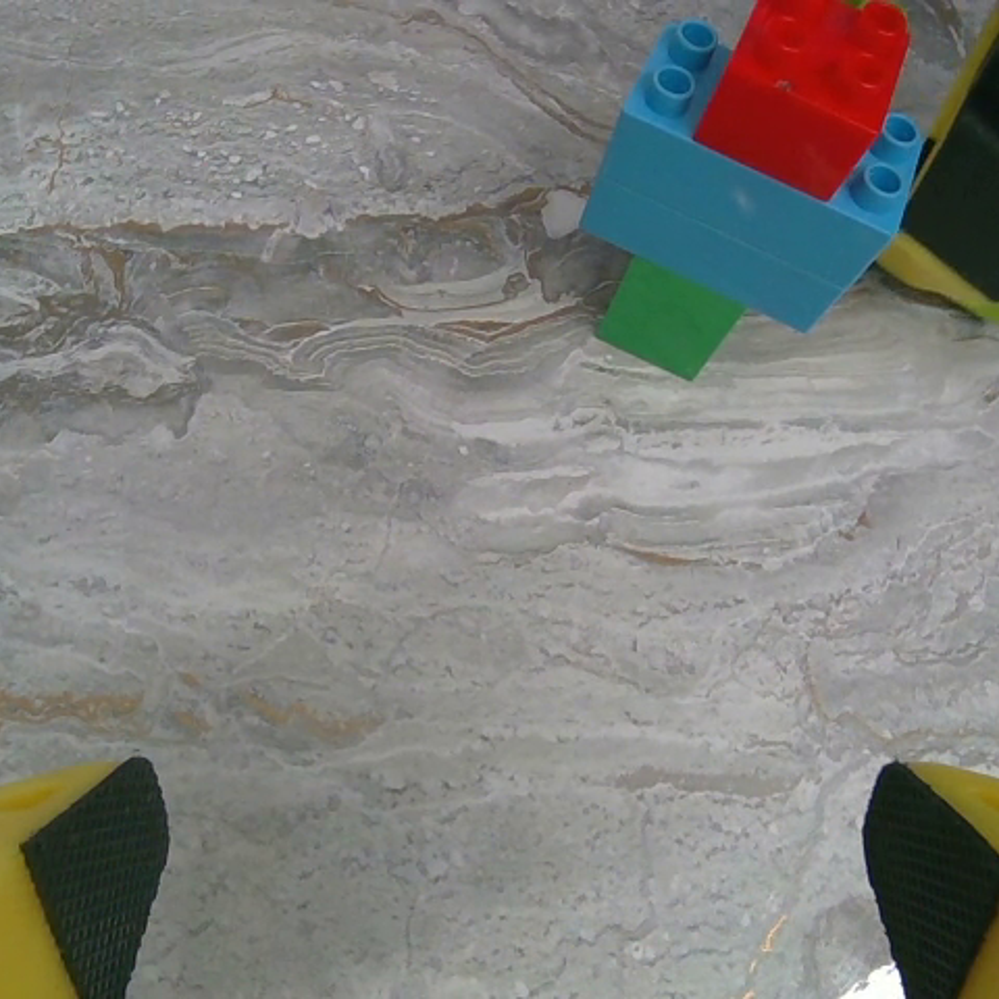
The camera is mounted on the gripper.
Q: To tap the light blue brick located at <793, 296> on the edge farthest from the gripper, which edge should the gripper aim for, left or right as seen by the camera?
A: right
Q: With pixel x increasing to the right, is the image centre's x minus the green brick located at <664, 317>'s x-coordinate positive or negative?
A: negative
